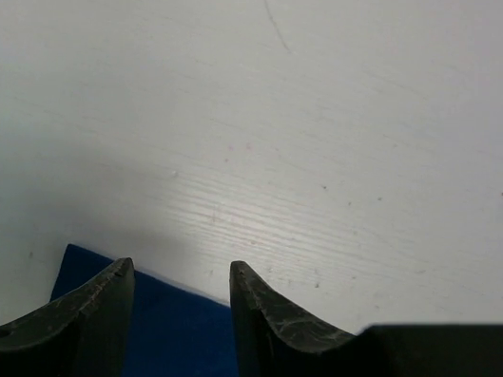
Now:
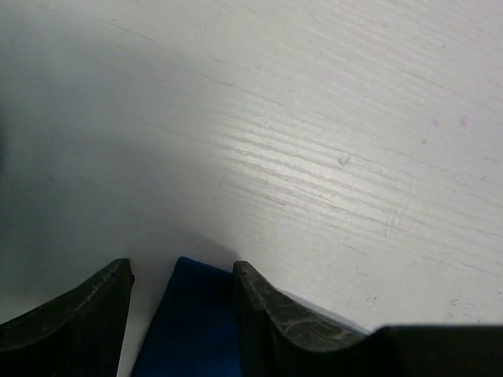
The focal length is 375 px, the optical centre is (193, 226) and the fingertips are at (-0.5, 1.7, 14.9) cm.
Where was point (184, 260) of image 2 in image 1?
[71, 247]
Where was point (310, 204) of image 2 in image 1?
[154, 205]
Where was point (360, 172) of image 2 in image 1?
[186, 182]
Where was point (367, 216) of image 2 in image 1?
[195, 211]
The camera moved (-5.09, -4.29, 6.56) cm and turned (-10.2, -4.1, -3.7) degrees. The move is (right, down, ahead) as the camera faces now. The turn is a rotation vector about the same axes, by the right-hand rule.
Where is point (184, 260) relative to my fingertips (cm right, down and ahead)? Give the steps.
Match in image 1: (71, 247)
Lens distortion: small
Without the rotation = (71, 247) rotated by (10.2, 4.1, 3.7) degrees = (100, 173)
Parallax in y = 173 - 260 = -87 px
Pixels from centre = 173 - 226 = -53 px
Depth = (focal length · move down - pixels from centre · move ahead) / parallax = (375 · (-4.29) - (-53) · 6.56) / (-87) = (-1608.75 - (-347.68)) / (-87) = -1261.07 / (-87) = 14.5 cm
Right of the camera = (x - centre x) · depth / focal length = (184 - 193) · 14.5 / 375 = -0.3 cm
Down from the camera = (y - centre y) · depth / focal length = (260 - 226) · 14.5 / 375 = 1.3 cm
From the fingertips = (right, down, depth) - fingertips = (-0.3, 1.3, 14.5) - (-0.5, 1.7, 14.9) = (0.2, -0.4, -0.4) cm
Between the fingers? yes
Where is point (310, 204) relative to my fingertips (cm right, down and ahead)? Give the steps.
Match in image 1: (154, 205)
Lens distortion: small
Without the rotation = (154, 205) rotated by (10.2, 4.1, 3.7) degrees = (184, 135)
Parallax in x = 184 - 310 = -126 px
Pixels from centre = 184 - 193 = -9 px
Depth = (focal length · move right - pixels from centre · move ahead) / parallax = (375 · (-5.09) - (-9) · 6.56) / (-126) = (-1908.75 - (-59.04)) / (-126) = -1849.71 / (-126) = 14.7 cm
Right of the camera = (x - centre x) · depth / focal length = (310 - 193) · 14.7 / 375 = 4.6 cm
Down from the camera = (y - centre y) · depth / focal length = (204 - 226) · 14.7 / 375 = -0.9 cm
From the fingertips = (right, down, depth) - fingertips = (4.6, -0.9, 14.7) - (-0.5, 1.7, 14.9) = (5.1, -2.6, -0.2) cm
Between the fingers? no
